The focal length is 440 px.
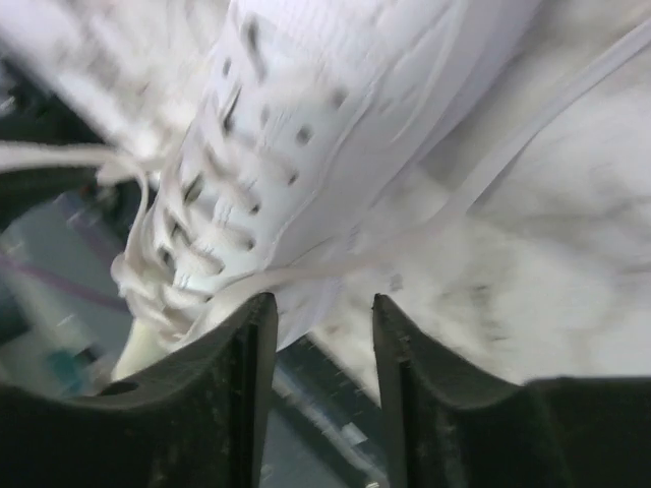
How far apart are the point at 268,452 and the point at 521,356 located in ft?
1.101

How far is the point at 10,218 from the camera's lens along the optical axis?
16.4 centimetres

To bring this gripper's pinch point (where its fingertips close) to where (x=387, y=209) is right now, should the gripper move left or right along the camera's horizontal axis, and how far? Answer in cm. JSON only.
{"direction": "right", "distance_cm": 3.0}

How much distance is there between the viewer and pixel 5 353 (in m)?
2.205

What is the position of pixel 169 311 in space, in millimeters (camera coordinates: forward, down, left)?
(149, 23, 52)

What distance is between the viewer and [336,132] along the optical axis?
4.71 inches

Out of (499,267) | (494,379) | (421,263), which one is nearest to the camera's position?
(494,379)

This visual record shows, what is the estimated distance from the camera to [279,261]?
14.5cm

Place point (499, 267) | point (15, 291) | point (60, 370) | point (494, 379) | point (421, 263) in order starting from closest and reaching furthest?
point (494, 379) → point (499, 267) → point (421, 263) → point (60, 370) → point (15, 291)

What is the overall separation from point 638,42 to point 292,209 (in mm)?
110

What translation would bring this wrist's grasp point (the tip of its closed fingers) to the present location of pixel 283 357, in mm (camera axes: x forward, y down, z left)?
(192, 68, 32)

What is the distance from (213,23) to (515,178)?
0.567 feet

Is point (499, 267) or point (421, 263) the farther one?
point (421, 263)

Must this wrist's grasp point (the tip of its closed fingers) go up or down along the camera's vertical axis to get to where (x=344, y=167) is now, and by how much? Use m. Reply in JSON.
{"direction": "up", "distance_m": 0.042}

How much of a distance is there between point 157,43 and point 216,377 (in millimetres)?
256

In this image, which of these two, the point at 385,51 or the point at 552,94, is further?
the point at 552,94

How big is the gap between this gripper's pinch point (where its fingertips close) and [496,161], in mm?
84

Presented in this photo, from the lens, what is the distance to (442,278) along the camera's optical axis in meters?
0.206

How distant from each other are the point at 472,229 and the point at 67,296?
2.416ft

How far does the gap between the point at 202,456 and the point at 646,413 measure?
0.204ft

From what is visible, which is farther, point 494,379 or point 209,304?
point 209,304

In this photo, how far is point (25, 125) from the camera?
1.312 feet

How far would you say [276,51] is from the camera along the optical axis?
11.8cm

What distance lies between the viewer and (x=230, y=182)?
13.0 centimetres

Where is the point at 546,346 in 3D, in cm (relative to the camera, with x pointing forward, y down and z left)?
(18.5, 4.4, -9.5)

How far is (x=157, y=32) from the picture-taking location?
10.54 inches

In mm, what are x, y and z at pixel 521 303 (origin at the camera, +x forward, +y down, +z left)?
(184, 25, -83)
